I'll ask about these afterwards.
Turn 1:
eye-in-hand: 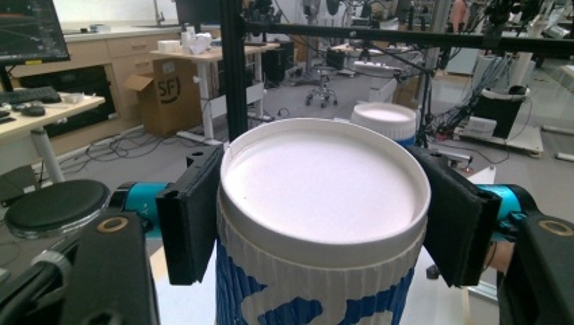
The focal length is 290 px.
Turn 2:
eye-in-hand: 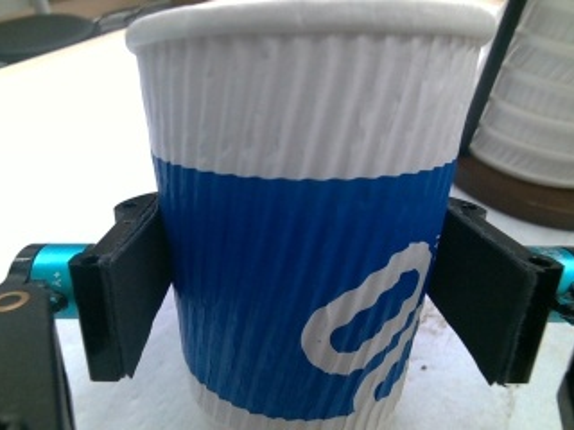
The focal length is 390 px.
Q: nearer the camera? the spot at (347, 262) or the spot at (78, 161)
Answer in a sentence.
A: It's the spot at (347, 262).
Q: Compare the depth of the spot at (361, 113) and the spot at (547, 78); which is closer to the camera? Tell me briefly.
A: The spot at (361, 113), I think.
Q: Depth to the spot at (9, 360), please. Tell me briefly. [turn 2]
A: Close to 5cm.
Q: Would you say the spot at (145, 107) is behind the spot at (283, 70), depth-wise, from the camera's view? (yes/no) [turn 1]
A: no
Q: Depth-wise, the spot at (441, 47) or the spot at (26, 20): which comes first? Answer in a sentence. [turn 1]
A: It looks like the spot at (441, 47) is nearer.
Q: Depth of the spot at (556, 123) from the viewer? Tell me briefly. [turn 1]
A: Roughly 307cm from the viewpoint.
